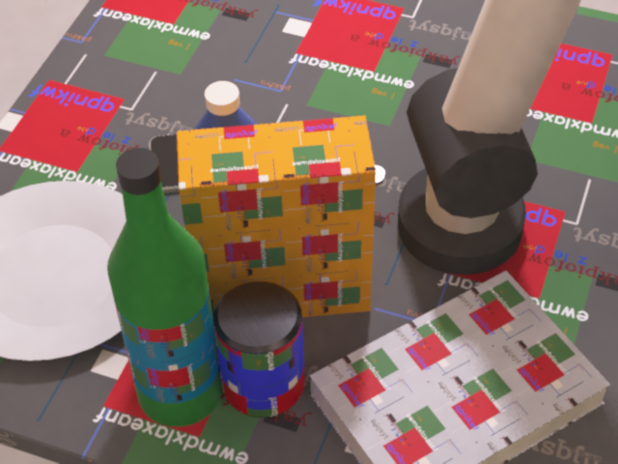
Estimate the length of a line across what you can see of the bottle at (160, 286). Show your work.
Real size ≈ 7.3 cm
Edges: (114, 297), (206, 276)
Size in the image = √((206 − 114)² + (297 − 276)²) = 94 px
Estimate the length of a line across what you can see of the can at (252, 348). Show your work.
Real size ≈ 7.2 cm
Edges: (217, 351), (303, 346)
Size in the image = √((303 − 217)² + (351 − 346)²) = 86 px
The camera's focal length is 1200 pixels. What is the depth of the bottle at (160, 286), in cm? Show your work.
Distance from the camera = focal length × real size / size in the image = 1200 × 7.3 / 94 = 93.2 cm
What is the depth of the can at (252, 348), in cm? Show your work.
Distance from the camera = focal length × real size / size in the image = 1200 × 7.2 / 86 = 100.5 cm
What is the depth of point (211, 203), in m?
0.986
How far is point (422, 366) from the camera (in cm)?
105.1
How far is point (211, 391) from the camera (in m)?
1.041
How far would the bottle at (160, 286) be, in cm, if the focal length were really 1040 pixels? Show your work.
Distance from the camera = focal length × real size / size in the image = 1040 × 7.3 / 94 = 80.8 cm
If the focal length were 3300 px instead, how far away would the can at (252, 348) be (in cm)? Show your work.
Distance from the camera = focal length × real size / size in the image = 3300 × 7.2 / 86 = 276.3 cm
